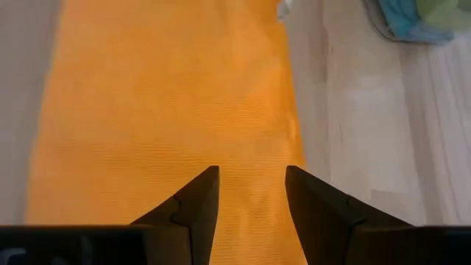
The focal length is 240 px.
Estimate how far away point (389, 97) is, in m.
0.274
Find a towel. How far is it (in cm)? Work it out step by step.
Location: (163, 110)
Opposite edges: (39, 132), (299, 132)
Apparent span = 299 − 39 = 260 px
Physical span ≈ 20.0 cm
Depth = focal length × physical span ÷ apparent span = 240 × 20.0 ÷ 260 = 18.5 cm
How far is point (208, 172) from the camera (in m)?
0.097
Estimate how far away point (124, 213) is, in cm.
16.2
